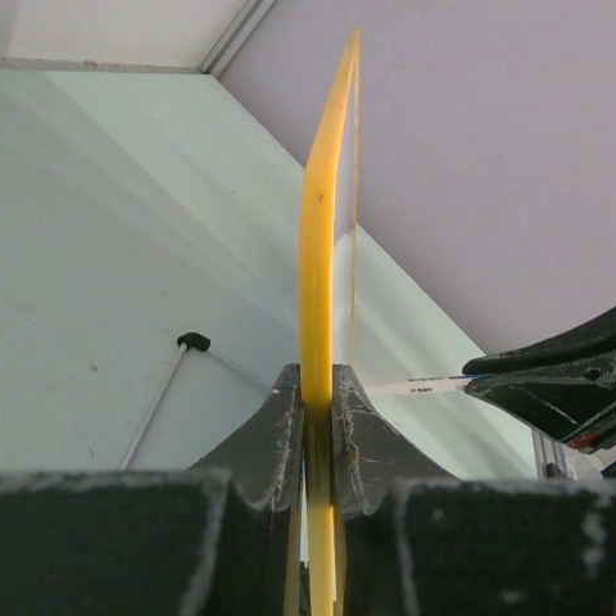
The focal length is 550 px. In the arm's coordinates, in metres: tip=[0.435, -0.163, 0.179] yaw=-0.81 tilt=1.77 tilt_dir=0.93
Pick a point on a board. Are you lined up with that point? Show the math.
Board: pixel (317, 291)
Where the gripper would land if lowered vertically: below the image
Error right in the image ≈ -0.024 m
Error up in the image ≈ -0.015 m (measured parallel to the ground, though from here the point appears above the landing spot)
Image right, in the arm's axes = (cos(yaw), sin(yaw)) = (cos(-0.81), sin(-0.81)) = (0.689, -0.724)
Image up, in the arm's axes = (-sin(yaw), cos(yaw)) = (0.724, 0.689)
Move = error right × image right + error up × image up = -0.024 × (0.689, -0.724) + (-0.015) × (0.724, 0.689) = (-0.027, 0.007) m
New position = tip + move = (0.435, -0.163) + (-0.027, 0.007) = (0.408, -0.156) m
Length of the move = √((-0.027)² + 0.007²) = 0.028 m
Lined up (within 0.02 m)? 0.028 ≥ 0.02, so no
